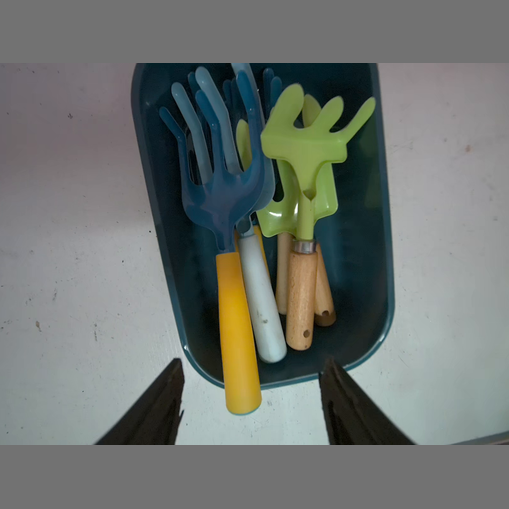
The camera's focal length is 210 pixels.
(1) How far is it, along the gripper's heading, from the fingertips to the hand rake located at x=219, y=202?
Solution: Around 9.2 cm forward.
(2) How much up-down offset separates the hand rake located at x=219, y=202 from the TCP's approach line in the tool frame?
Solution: 4.7 cm up relative to the gripper axis.
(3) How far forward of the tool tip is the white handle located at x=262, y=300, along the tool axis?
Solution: 7.4 cm in the pointing direction.
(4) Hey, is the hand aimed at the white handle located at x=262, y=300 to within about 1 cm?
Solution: no
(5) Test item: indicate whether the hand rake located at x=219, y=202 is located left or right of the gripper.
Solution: Confirmed: left.
